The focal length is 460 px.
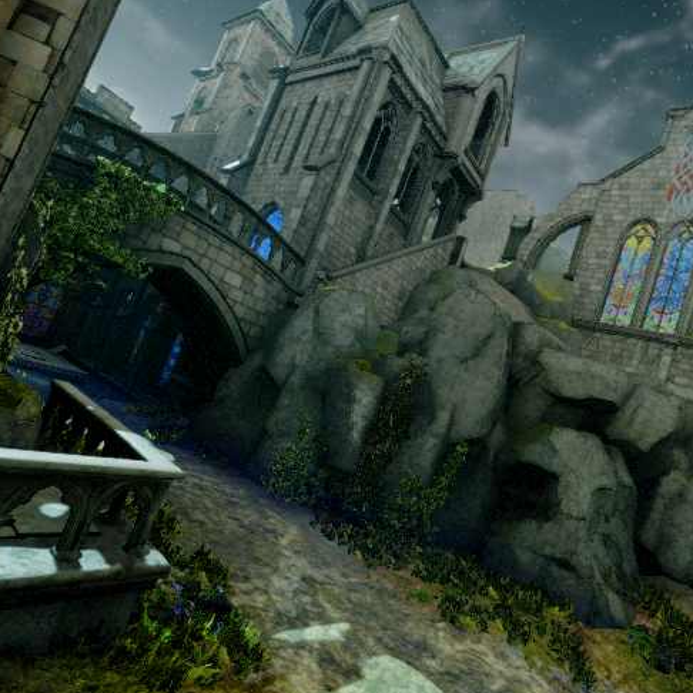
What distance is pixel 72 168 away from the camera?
10499mm

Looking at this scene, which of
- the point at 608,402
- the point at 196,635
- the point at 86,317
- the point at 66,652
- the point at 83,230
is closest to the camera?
the point at 66,652

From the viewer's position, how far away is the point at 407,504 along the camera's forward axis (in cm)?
1347

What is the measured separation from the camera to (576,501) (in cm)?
1186

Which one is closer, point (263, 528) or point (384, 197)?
point (263, 528)

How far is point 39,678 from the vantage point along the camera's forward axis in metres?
3.99

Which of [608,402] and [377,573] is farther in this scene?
[608,402]

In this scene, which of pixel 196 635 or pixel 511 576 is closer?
pixel 196 635

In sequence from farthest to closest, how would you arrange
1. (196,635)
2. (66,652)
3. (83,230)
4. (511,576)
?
(511,576) → (83,230) → (196,635) → (66,652)

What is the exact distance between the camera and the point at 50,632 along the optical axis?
4314mm

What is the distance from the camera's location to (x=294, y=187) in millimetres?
22079

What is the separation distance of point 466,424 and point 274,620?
8669 millimetres

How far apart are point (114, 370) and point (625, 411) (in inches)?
841

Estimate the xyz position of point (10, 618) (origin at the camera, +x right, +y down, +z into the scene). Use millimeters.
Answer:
(-2893, 2336, 4031)

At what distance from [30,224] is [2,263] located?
807 mm

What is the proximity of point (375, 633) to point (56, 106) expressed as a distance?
9.93 meters

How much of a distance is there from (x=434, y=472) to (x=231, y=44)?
44744mm

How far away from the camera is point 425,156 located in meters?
25.4

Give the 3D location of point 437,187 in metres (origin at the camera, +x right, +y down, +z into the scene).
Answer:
(5.15, -9.06, 25.65)

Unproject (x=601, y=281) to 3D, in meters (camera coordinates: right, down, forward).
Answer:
(15.38, -3.95, 27.23)

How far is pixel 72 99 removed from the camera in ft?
23.6

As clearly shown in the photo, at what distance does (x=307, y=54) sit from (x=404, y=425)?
21.0 metres

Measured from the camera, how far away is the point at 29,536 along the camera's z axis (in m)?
4.47
